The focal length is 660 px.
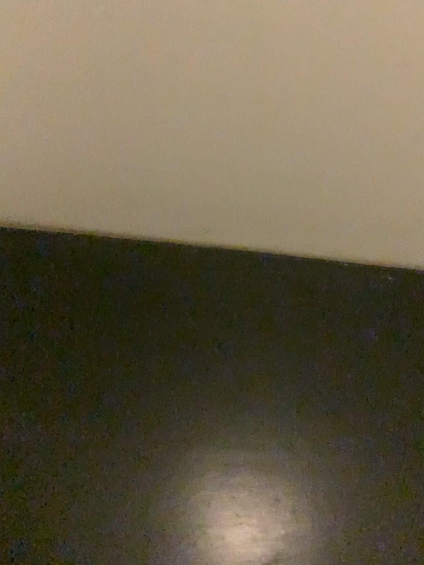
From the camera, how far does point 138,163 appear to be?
1.12 meters

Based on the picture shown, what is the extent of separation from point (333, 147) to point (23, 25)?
20.1 inches

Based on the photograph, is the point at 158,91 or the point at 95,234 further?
the point at 95,234

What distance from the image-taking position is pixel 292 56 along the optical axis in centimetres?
90

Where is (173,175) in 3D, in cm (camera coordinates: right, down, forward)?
(-7, -19, 115)

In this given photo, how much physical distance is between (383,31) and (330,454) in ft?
2.41

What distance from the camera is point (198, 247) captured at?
4.42ft

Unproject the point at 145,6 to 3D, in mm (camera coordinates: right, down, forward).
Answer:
(-85, -353, 831)

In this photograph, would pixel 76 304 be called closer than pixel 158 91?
No

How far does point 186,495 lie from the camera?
1123mm

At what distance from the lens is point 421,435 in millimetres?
1262

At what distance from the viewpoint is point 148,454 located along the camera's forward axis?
1.14 metres

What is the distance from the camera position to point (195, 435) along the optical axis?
1.17m

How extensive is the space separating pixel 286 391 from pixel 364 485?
214mm

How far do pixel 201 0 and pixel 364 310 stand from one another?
0.77m

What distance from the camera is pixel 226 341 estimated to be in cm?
127

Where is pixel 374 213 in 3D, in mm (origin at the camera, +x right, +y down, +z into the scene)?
(311, -133, 1253)

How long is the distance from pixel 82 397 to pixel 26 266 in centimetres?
28

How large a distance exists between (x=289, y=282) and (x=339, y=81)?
1.67 ft

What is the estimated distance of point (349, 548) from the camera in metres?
1.14
